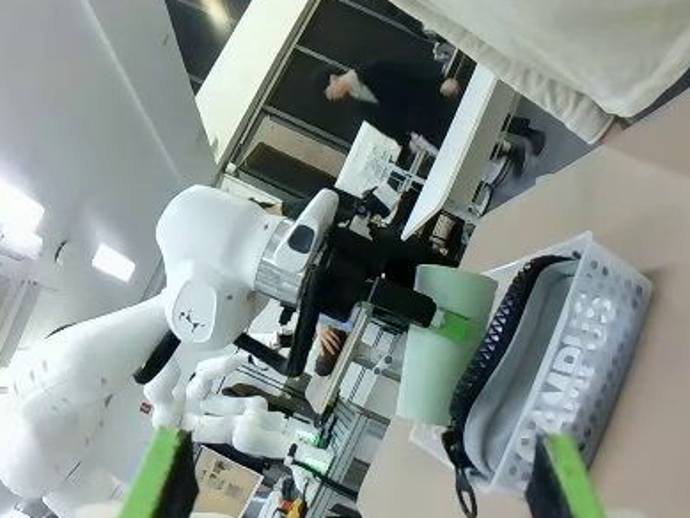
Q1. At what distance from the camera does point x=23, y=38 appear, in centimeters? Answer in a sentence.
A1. The camera sees point x=23, y=38 at a depth of 286.8 centimeters.

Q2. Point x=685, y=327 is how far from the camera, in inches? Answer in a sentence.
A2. Seen from the camera, point x=685, y=327 lies at a depth of 17.8 inches.

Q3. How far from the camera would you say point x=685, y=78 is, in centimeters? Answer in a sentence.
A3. From the lens, point x=685, y=78 is about 62.6 centimeters away.

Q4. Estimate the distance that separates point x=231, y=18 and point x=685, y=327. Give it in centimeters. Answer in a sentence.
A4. The distance of point x=231, y=18 from point x=685, y=327 is about 522.3 centimeters.

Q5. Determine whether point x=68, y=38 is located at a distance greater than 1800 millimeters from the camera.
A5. yes

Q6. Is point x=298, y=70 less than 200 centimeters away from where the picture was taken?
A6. no

